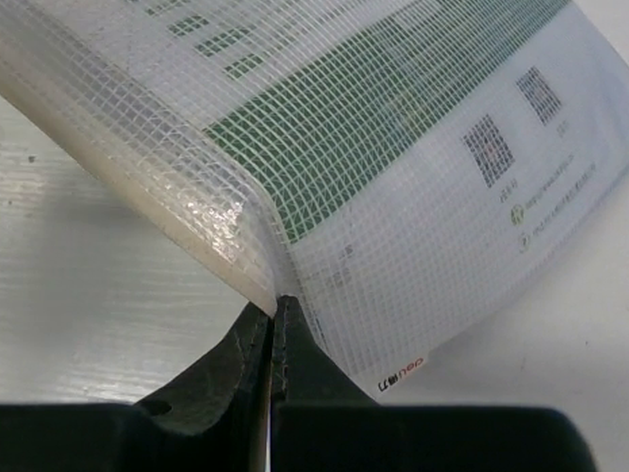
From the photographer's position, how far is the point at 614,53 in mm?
251

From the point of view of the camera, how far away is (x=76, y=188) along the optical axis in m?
0.245

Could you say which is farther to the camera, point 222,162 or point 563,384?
point 563,384

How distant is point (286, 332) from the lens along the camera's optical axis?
113 millimetres

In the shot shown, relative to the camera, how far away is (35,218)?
0.796 ft

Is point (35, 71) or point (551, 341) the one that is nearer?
point (35, 71)

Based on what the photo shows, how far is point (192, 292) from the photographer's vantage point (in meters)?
0.244

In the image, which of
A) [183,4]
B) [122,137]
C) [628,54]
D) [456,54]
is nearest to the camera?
[122,137]

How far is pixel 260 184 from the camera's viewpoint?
0.429 feet

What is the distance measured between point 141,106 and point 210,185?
27 millimetres

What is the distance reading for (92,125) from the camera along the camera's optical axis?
0.124 metres

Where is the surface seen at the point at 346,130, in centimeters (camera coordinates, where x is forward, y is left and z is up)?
(15.3, -0.9, 3.0)

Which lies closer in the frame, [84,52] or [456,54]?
[84,52]

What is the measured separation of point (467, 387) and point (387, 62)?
0.154 metres

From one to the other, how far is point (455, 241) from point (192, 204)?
0.304 feet

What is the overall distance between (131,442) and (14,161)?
0.252 m

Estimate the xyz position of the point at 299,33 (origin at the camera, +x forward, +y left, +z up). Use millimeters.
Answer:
(159, 5, 60)

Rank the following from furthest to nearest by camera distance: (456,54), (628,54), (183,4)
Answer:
(628,54) → (456,54) → (183,4)

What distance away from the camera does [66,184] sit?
0.803 ft

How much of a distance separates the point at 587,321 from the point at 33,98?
9.63 inches

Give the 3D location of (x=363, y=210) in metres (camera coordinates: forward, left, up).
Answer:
(0.151, -0.014, 0.007)

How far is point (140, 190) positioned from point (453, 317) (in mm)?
116

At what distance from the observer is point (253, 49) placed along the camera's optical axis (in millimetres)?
150
